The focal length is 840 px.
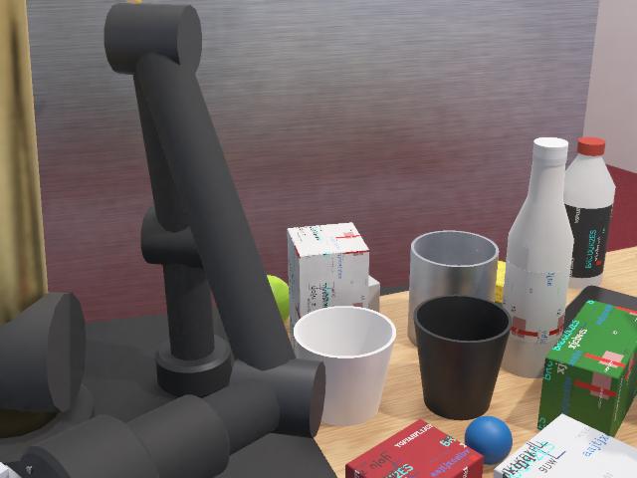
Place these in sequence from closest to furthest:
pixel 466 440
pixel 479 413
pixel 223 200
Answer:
pixel 223 200, pixel 466 440, pixel 479 413

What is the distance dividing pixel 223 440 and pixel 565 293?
1.311 ft

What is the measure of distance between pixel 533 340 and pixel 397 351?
0.466 ft

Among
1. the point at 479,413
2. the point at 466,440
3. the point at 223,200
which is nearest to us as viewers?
the point at 223,200

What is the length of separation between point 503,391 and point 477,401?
0.060 metres

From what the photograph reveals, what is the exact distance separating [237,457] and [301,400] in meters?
0.165

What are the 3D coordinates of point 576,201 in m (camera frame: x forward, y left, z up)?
(0.954, -0.292, 0.042)

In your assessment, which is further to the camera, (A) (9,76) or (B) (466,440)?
(B) (466,440)

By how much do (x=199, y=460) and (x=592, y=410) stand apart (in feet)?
1.173

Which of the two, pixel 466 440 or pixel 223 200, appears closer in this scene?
pixel 223 200

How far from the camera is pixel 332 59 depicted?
1.252 metres

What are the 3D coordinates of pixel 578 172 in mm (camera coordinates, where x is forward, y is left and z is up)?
(953, -294, 75)

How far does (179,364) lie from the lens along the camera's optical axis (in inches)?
31.09

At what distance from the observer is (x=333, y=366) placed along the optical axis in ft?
2.359

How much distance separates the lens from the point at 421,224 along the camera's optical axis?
1.399 m

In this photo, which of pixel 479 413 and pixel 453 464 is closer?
pixel 453 464

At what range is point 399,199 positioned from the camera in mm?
1371

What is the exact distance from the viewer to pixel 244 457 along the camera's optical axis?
720 millimetres

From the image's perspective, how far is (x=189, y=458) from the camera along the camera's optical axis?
523mm

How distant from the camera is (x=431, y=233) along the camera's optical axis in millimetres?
893

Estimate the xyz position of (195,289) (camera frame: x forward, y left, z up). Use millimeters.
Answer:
(769, 112, -46)

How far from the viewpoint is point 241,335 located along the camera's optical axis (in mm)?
606

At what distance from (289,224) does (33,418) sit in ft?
2.282
